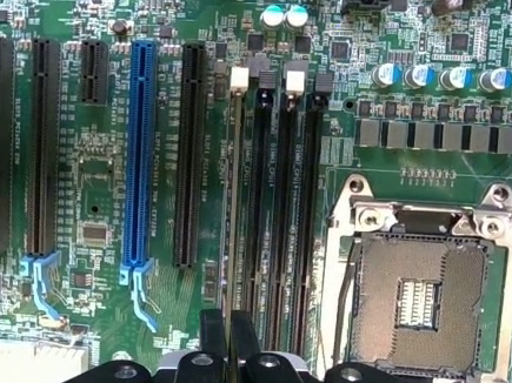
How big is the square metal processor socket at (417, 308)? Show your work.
Physical size ≈ 5.7 cm
Edge pixels: (412, 373), (424, 237)
Apparent size = √((424 - 412)² + (373 - 237)²) = 137 px
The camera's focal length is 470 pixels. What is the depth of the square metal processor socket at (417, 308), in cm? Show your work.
Depth = focal length · physical size / apparent size = 470 · 5.7 / 137 = 19.6 cm
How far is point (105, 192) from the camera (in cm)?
19.8
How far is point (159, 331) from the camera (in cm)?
20.0
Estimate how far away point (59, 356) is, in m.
0.20
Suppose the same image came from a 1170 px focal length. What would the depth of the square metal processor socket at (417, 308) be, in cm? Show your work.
Depth = focal length · physical size / apparent size = 1170 · 5.7 / 137 = 48.7 cm
